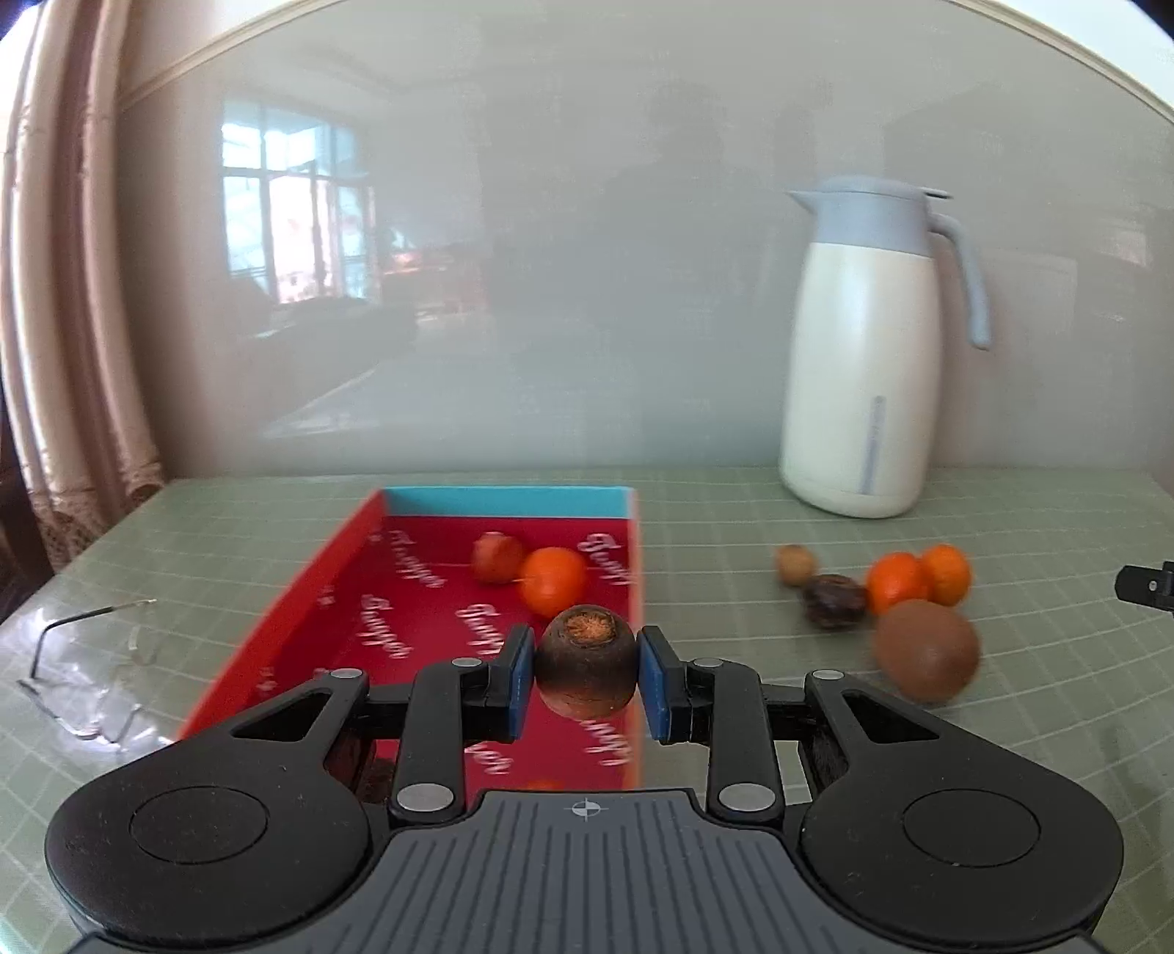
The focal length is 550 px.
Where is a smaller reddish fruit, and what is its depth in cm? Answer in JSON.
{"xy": [495, 557], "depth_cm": 32.6}
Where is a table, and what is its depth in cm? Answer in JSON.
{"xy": [1028, 529], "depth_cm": 35.6}
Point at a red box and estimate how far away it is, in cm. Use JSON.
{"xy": [316, 587], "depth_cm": 26.0}
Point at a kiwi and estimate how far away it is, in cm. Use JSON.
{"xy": [926, 657], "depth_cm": 21.7}
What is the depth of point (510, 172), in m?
0.42
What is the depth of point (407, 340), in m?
0.50
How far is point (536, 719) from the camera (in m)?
0.24
